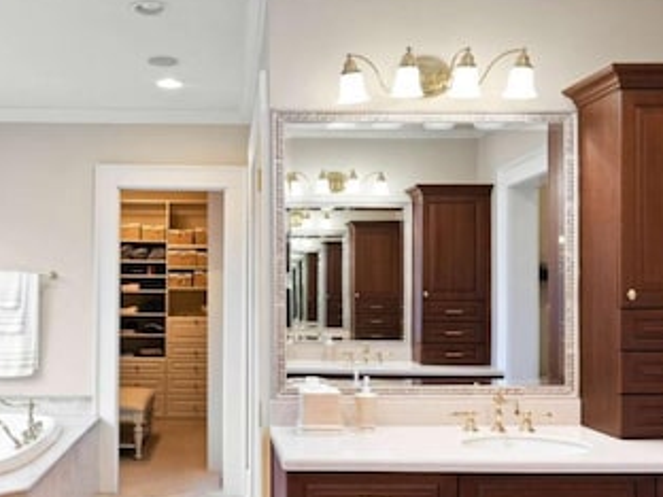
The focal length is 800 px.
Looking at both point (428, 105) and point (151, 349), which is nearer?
point (428, 105)

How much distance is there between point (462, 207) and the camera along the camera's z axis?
332 cm

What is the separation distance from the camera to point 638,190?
295cm

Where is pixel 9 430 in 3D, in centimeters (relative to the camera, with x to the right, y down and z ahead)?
(-198, 112, 468)

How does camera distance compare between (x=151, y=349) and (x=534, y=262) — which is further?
(x=151, y=349)

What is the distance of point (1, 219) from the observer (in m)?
5.05

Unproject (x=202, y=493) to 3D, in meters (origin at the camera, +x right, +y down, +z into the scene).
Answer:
(-0.87, 1.66, 5.26)

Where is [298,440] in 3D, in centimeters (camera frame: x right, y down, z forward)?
(-11, 66, 272)

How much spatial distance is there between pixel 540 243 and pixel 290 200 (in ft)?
3.28

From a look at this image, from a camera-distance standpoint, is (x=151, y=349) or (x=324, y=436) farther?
(x=151, y=349)

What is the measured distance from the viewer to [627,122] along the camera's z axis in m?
2.96

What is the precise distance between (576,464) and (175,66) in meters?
2.88

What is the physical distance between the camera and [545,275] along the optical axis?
10.8 ft

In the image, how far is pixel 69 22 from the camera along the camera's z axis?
3.60m

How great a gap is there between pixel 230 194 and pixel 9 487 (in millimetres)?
2554

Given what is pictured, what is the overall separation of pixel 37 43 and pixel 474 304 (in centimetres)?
243

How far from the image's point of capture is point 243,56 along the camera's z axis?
4.15 m

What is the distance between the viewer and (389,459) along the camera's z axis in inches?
95.7

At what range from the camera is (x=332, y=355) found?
320 cm

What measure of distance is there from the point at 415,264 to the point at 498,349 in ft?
1.53

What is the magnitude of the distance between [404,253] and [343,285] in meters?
0.29

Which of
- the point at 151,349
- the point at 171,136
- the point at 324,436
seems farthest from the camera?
the point at 151,349

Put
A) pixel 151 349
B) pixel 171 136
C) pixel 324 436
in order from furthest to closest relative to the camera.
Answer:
pixel 151 349 → pixel 171 136 → pixel 324 436
